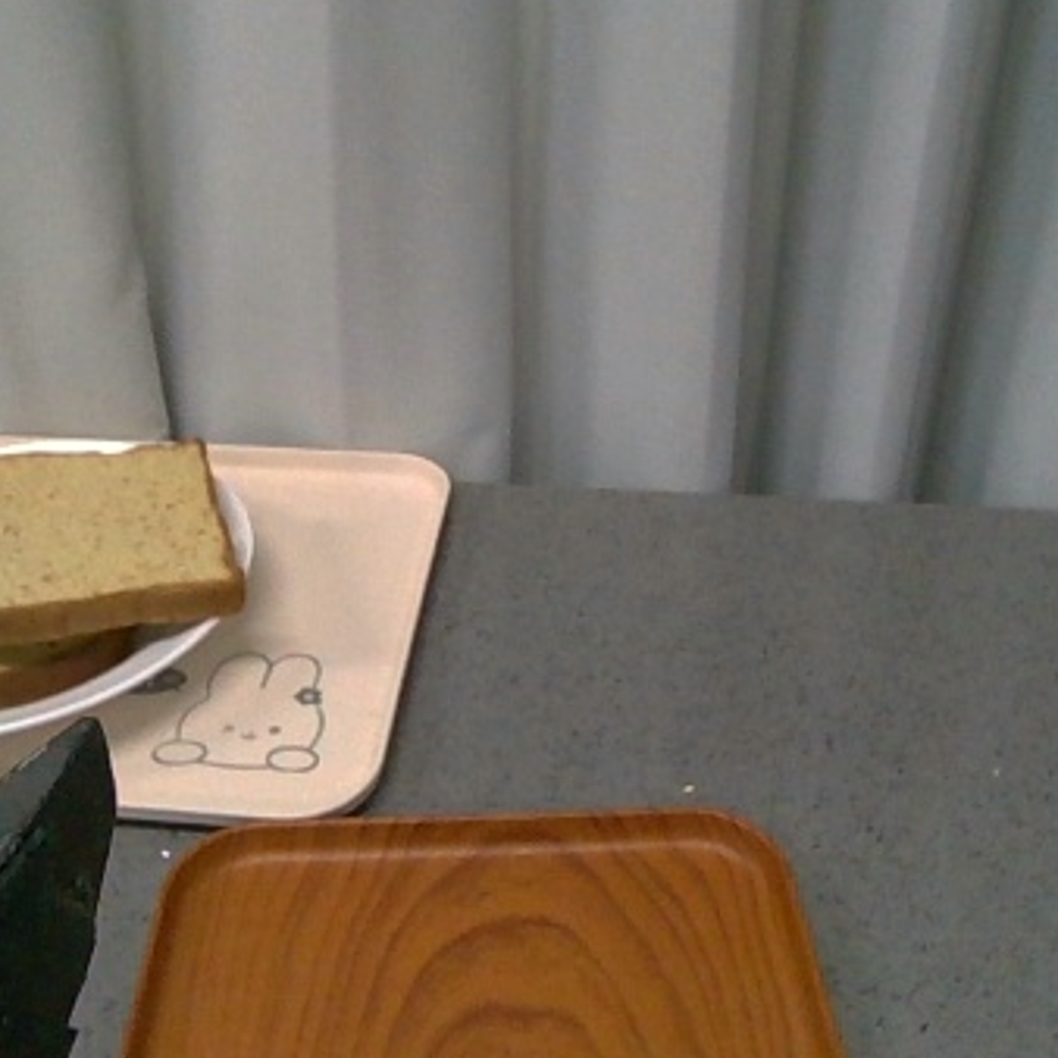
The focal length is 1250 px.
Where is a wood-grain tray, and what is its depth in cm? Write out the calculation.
Pixel: (549, 1009)
Edge pixels: (136, 1007), (827, 1007)
Span in the image = 827 - 136 = 691 px
Real span ≈ 22.0 cm
Depth = focal length · real span / span in the image = 1250 · 22.0 / 691 = 39.8 cm
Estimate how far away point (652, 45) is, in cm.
56.7
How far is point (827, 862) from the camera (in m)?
0.453
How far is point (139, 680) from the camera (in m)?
0.492
